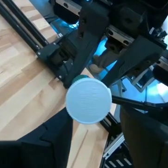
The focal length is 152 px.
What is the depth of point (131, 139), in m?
0.086
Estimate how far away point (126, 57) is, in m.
0.144
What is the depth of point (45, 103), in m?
0.469
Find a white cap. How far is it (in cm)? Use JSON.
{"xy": [88, 101], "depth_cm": 8.4}
